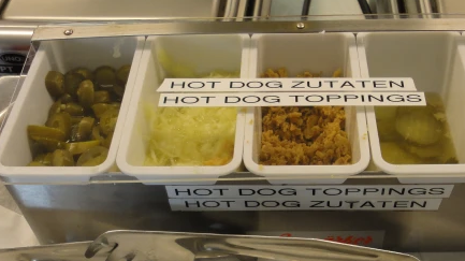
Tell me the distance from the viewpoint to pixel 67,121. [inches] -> 21.2 inches
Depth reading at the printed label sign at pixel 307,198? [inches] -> 19.4 inches
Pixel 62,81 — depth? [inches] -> 22.0 inches
